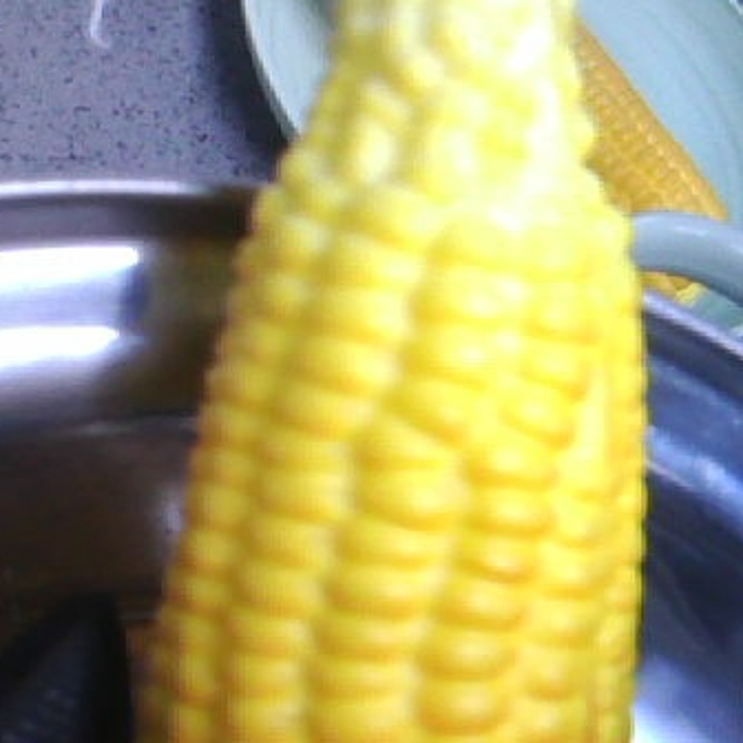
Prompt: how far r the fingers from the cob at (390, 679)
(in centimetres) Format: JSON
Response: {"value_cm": 3.3}

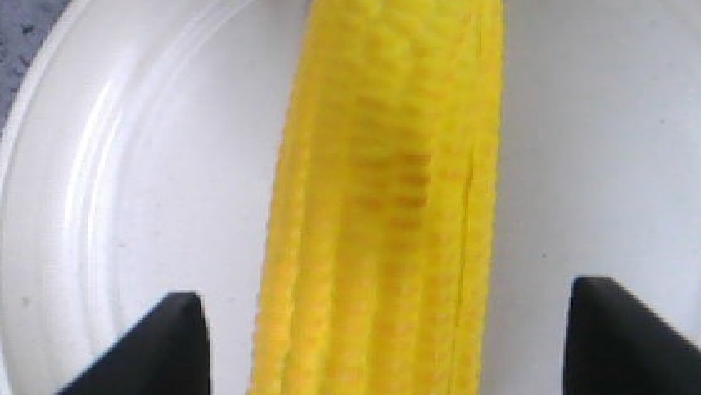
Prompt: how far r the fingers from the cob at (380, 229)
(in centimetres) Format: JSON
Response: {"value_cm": 2.3}

